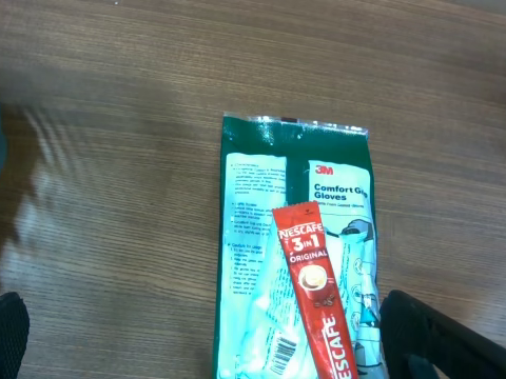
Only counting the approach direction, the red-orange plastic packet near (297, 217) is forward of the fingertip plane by 13.5 centimetres.
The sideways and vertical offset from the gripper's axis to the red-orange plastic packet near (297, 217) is 6.4 centimetres right and 4.9 centimetres down.
